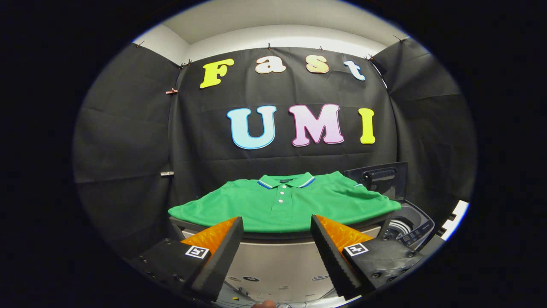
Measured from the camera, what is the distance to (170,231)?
0.652 metres

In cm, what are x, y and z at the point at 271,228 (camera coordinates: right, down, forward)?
(-0.7, 10.7, 17.0)

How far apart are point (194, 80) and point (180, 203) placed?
1.083 metres

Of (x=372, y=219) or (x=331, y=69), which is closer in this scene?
(x=372, y=219)

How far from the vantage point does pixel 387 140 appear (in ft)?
2.786

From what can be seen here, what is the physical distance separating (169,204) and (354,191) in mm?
1059

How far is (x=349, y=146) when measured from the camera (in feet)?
2.857

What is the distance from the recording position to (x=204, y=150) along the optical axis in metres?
0.846

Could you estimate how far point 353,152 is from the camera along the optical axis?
2.868ft

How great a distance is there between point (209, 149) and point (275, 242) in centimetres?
83.2

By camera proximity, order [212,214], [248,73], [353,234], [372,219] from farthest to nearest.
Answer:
[248,73] > [212,214] > [372,219] > [353,234]

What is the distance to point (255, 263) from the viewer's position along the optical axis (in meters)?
0.183

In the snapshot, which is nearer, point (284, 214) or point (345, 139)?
point (284, 214)

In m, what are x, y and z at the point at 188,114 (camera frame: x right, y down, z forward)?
(-0.627, -0.371, 0.805)

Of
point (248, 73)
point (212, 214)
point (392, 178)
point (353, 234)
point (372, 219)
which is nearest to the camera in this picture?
point (353, 234)

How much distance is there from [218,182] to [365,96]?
51.96 inches

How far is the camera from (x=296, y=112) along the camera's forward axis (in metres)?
0.859

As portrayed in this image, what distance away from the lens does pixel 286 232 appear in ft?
0.566

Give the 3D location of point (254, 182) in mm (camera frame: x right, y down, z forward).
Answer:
(-65, 77, 401)

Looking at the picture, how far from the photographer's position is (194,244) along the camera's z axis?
0.245 ft

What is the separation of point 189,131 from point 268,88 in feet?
2.106

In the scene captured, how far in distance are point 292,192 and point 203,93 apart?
0.983 meters

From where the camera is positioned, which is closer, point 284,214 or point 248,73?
point 284,214
